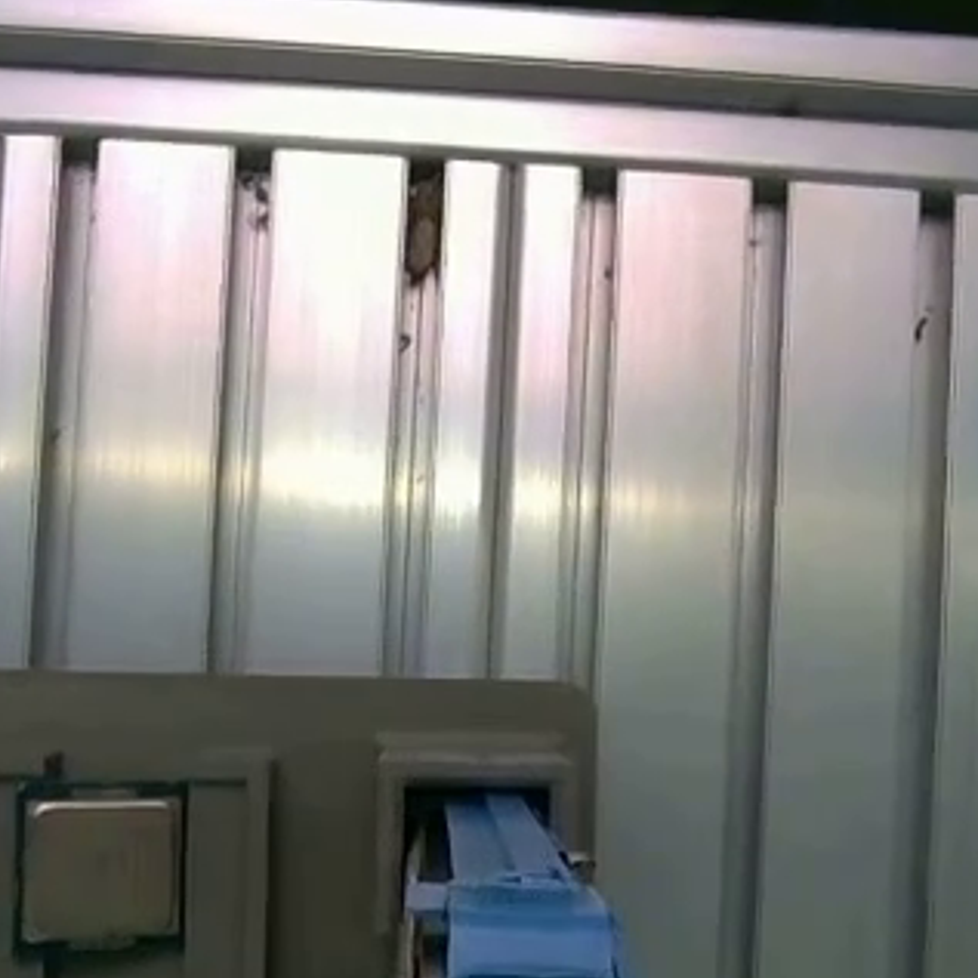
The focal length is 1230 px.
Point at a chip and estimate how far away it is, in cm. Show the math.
Position in the image: (97, 868)
Opposite edges: (103, 788), (103, 948)
Size in the image = 948 - 788 = 160 px
Actual size: about 3.4 cm
Depth = focal length * actual size / size in the image = 1230 * 3.4 / 160 = 26.1 cm
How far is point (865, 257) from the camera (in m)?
0.286
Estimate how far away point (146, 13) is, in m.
0.281
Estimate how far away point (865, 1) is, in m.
1.140
